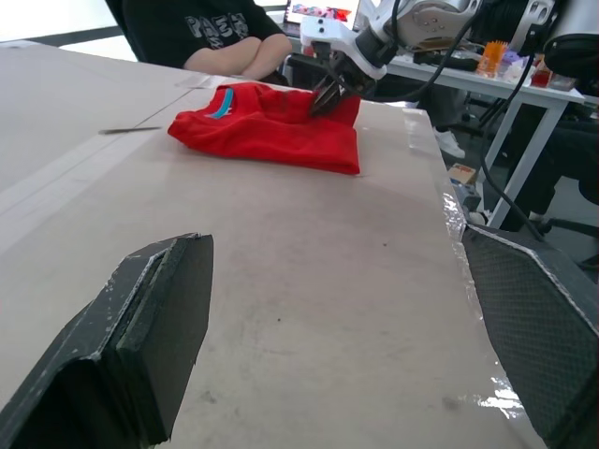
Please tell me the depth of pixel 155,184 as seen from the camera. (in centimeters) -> 33.5 centimeters from the camera.
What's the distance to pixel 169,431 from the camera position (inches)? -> About 2.6 inches from the camera.
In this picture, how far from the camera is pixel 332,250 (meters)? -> The camera is 0.285 meters from pixel 332,250.
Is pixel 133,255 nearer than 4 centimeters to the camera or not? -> No
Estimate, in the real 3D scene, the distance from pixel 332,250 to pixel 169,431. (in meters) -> approx 0.224 meters
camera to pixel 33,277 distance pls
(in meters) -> It's roughly 0.227 meters from the lens.
